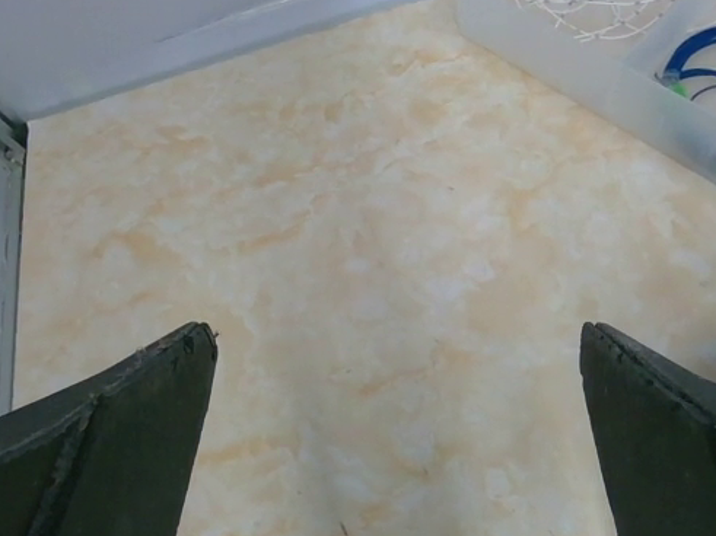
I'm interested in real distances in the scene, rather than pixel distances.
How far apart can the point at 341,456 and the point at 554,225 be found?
199mm

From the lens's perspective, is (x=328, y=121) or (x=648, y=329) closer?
(x=648, y=329)

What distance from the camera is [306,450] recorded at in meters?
0.381

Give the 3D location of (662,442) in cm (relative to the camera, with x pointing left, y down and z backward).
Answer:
(-5.0, 2.8, -10.0)

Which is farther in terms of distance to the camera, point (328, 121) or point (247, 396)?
point (328, 121)

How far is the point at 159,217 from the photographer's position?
0.483 m

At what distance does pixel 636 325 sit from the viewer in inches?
14.47

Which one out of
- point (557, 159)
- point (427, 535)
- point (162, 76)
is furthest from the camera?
point (162, 76)

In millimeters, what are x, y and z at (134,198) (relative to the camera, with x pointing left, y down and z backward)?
(172, -54, -497)

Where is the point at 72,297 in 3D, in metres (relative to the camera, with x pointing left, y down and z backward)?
(0.207, 0.022, -0.469)

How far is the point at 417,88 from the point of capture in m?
0.481

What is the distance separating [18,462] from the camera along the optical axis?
0.076 meters

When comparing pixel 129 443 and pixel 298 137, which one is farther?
pixel 298 137

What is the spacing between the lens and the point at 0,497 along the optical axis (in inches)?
2.86

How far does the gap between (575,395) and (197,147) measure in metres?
0.337

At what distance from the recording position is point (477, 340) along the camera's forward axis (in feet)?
1.266

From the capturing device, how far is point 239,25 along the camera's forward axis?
54.6 cm

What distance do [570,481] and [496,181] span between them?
0.200m

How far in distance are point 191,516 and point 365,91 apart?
12.75 inches

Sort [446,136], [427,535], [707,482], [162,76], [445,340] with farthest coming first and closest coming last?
1. [162,76]
2. [446,136]
3. [445,340]
4. [427,535]
5. [707,482]

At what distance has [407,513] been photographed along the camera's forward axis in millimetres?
353

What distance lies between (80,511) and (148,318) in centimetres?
37.2

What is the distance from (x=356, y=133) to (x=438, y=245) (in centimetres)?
11.6
